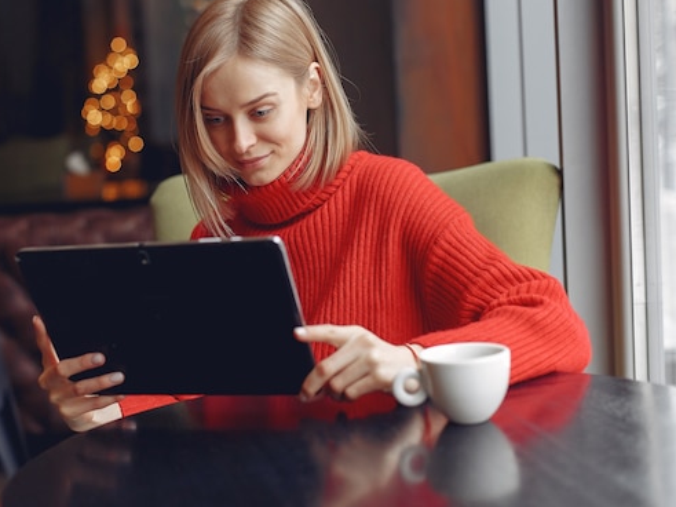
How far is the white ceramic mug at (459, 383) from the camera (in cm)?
90.0
